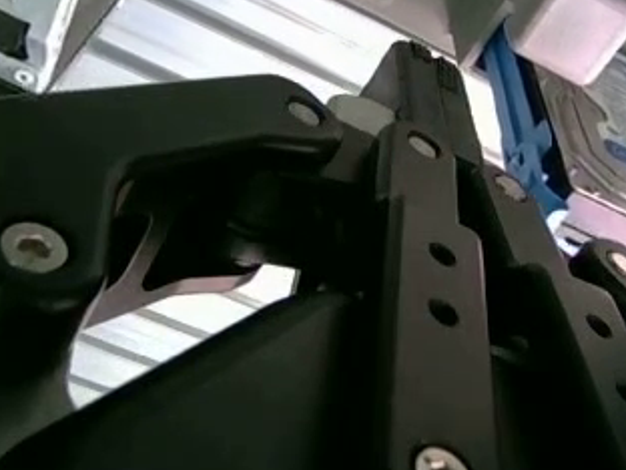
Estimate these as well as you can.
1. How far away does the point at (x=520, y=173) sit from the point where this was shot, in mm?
254 millimetres
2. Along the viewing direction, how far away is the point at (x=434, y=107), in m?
0.141 metres
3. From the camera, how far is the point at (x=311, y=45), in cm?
38.0 centimetres
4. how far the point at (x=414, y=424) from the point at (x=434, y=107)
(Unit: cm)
8.2 centimetres
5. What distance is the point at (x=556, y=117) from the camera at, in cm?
26.2 centimetres
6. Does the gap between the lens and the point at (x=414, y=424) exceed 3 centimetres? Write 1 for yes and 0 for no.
1
